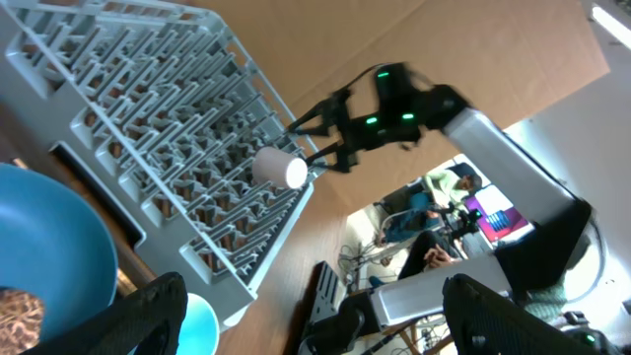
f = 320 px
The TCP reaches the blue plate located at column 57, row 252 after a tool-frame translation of 270 millimeters left, 142 millimeters down and 189 millimeters forward.
